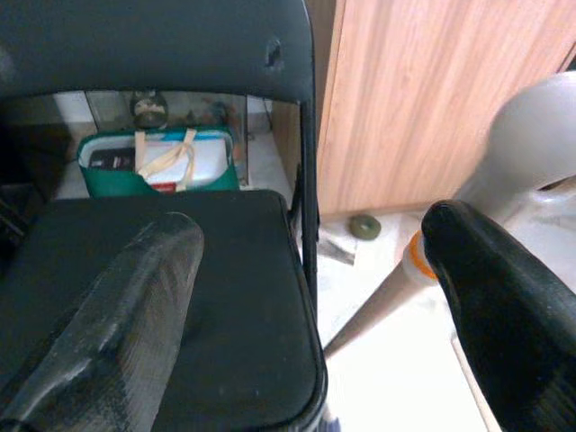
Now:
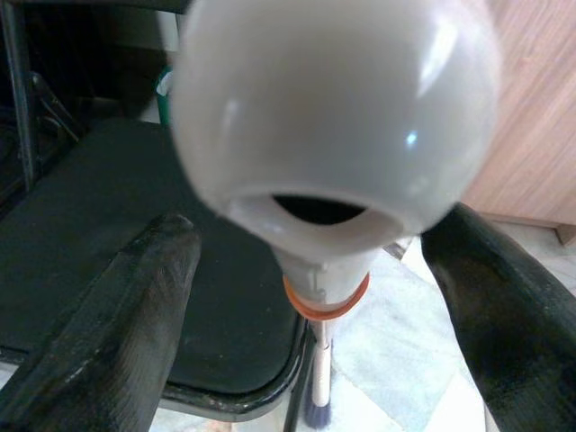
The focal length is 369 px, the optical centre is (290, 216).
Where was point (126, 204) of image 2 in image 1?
hidden
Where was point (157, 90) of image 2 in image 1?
[80, 163]
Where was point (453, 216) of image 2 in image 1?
on the gripper
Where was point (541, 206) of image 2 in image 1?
[449, 187]
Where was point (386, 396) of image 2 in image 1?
[382, 390]
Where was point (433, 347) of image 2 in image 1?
[405, 332]
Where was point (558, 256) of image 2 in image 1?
hidden
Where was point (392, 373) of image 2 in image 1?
[380, 368]
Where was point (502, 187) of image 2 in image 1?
[417, 179]
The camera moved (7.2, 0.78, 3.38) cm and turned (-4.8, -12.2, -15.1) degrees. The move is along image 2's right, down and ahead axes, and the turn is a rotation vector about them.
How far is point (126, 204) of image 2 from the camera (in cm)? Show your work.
In image 1: hidden, so can't triangulate
Estimated depth ≈ 45.8 cm
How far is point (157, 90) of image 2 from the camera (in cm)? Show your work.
In image 1: (80, 163)
Lens distortion: small
With the camera's turn undone = (80, 163) rotated by (4.8, 12.2, 15.1) degrees = (193, 97)
Shift in x = 193 - 157 = 36 px
Pixels from centre = 193 - 290 = -97 px
Depth = (focal length × move right - pixels from centre × move ahead) / shift = (369 × 7.2 - (-97) × 3.38) / 36 = (2656.8 - (-327.86)) / 36 = 2984.66 / 36 = 82.9 cm
